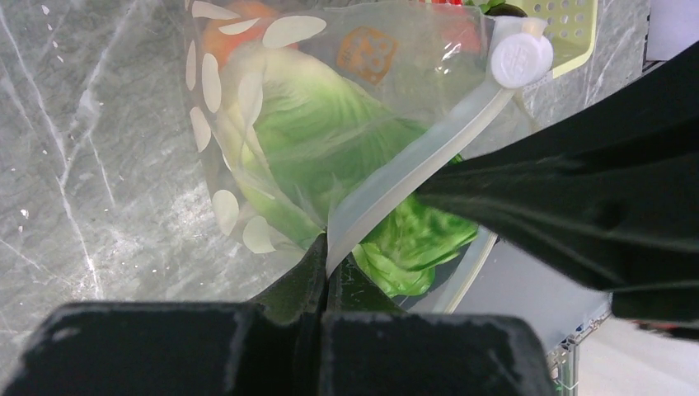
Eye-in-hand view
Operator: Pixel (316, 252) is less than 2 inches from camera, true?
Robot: nope
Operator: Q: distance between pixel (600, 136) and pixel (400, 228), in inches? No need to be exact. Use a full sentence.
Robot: The distance from pixel (600, 136) to pixel (400, 228) is 3 inches.
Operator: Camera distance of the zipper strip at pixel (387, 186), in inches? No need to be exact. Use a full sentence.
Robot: In this image, the depth of the zipper strip at pixel (387, 186) is roughly 4 inches.
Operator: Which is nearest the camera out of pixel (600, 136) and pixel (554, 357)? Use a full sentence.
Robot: When pixel (600, 136) and pixel (554, 357) are compared by distance to the camera, the closer is pixel (600, 136).
